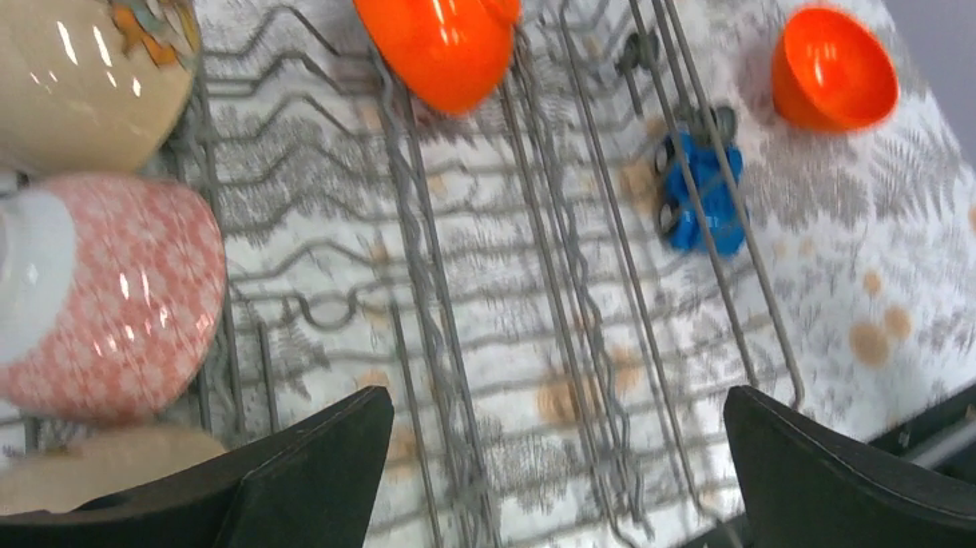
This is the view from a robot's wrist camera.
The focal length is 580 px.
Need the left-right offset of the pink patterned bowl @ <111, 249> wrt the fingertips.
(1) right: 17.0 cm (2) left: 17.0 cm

2

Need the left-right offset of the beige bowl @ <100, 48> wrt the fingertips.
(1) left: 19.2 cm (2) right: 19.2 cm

1

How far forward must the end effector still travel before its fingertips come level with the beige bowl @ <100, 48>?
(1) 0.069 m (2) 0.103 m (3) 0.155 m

3

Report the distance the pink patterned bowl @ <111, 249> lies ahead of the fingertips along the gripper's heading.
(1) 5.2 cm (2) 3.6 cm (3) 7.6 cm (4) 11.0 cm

3

